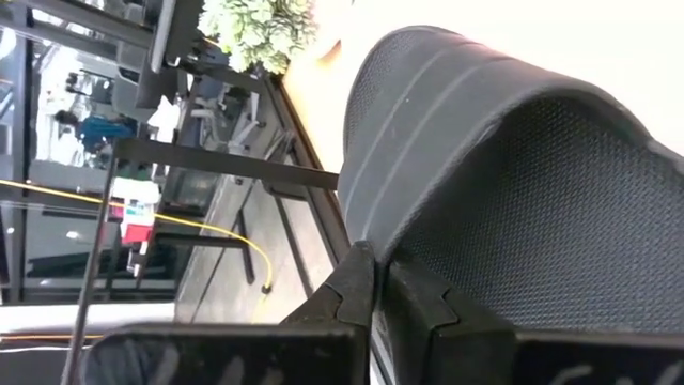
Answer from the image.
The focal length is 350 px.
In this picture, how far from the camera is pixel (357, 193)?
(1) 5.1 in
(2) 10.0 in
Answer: 1
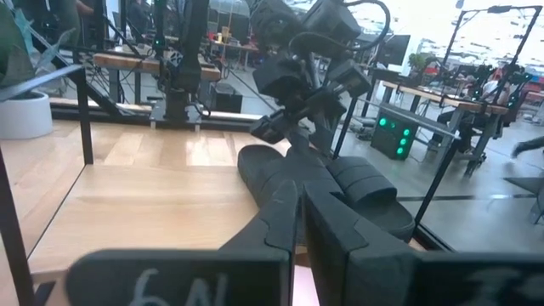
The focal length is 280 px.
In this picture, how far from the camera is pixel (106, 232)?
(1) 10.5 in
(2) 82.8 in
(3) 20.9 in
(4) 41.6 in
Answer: 1
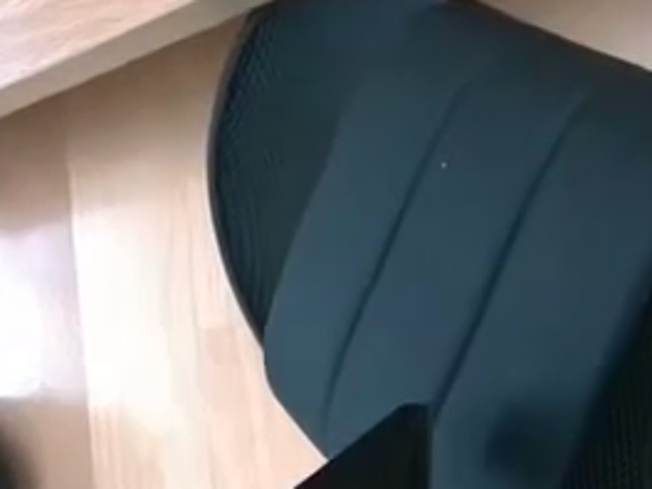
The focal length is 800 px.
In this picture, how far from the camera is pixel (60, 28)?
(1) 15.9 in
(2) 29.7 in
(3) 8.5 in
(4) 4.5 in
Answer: 3
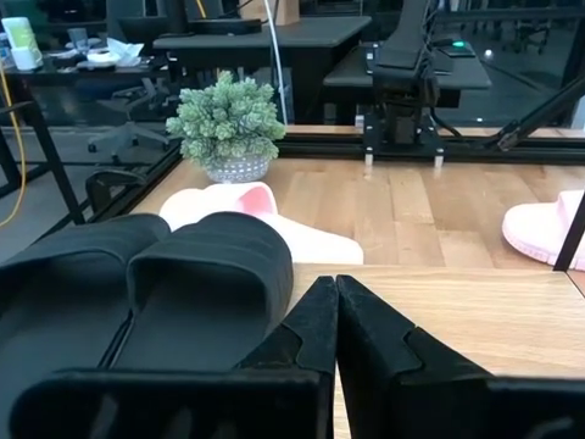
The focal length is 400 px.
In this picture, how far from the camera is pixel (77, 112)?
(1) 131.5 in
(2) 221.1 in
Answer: 1
